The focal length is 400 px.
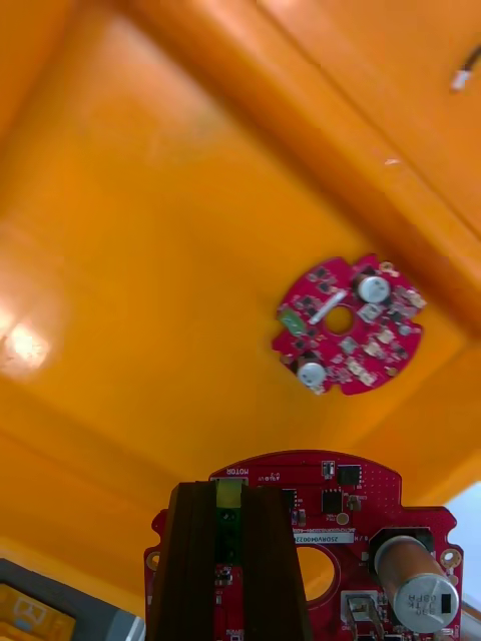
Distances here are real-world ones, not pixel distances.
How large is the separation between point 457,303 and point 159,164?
0.644 ft

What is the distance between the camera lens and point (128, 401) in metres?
0.27

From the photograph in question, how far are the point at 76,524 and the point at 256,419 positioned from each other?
0.14 meters

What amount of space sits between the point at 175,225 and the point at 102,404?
0.13 meters

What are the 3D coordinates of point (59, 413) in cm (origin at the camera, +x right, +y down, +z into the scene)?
(-11.9, 7.1, 27.2)

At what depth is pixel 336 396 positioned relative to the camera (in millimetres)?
277

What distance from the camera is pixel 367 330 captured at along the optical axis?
0.25 m

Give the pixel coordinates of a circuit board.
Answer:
(321, 501)

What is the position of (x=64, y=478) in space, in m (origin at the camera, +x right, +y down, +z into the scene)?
(-0.121, 0.122, 0.283)

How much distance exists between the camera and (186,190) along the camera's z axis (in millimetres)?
220

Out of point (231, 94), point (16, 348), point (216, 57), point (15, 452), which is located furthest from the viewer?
point (15, 452)

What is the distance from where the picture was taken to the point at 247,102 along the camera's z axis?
0.645ft

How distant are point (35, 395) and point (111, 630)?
10.62 inches

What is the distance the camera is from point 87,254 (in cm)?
23.1

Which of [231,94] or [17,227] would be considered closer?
[231,94]

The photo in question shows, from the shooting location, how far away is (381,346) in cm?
24.9

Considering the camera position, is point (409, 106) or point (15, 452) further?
point (15, 452)

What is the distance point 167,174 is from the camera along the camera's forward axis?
216mm
